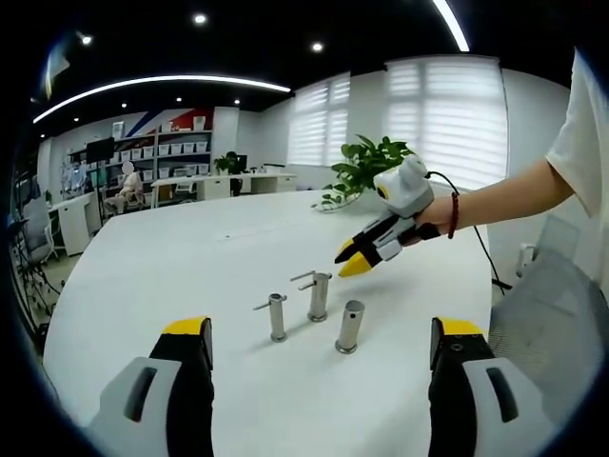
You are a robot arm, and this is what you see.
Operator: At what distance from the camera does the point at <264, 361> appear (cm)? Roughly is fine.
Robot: 18
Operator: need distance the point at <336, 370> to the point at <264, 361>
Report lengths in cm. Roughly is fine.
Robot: 8
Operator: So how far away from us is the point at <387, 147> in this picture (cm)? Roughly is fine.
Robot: 83
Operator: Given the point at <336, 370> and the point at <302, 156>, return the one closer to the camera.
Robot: point at <336, 370>
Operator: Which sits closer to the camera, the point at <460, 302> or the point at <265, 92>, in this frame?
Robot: point at <460, 302>
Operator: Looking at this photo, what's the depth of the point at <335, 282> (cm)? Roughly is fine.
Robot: 34
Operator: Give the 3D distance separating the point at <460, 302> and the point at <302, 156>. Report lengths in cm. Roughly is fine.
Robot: 405
